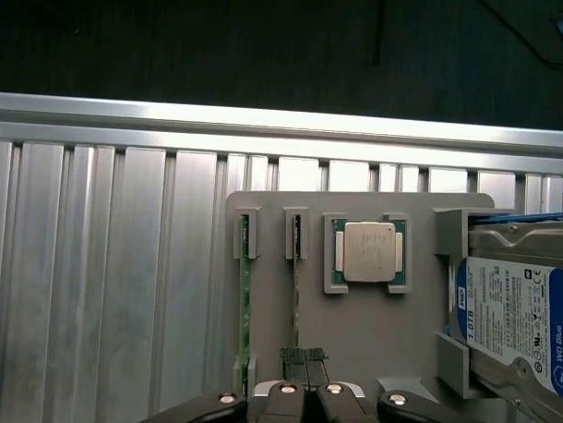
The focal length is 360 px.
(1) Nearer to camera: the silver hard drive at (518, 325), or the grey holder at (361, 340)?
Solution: silver hard drive
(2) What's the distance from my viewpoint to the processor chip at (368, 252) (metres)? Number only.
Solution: 0.261
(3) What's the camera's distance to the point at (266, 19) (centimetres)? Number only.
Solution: 117.6
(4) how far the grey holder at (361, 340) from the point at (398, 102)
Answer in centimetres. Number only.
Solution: 105.0
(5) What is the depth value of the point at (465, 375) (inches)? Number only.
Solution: 9.2
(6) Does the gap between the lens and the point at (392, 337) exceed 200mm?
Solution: yes
